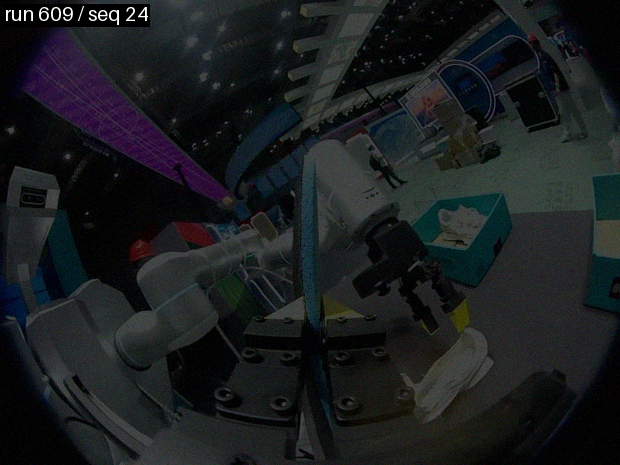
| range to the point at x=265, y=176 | 7.49 meters |
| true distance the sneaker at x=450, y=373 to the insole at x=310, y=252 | 0.38 meters |
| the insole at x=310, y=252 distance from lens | 0.10 meters |
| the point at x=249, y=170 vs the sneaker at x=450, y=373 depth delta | 7.21 meters |
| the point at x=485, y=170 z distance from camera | 2.54 meters |
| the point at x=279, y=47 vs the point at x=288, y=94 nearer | the point at x=279, y=47 |
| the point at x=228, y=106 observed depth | 5.72 meters |
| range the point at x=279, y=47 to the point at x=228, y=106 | 2.61 meters |
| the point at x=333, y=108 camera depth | 7.46 meters |
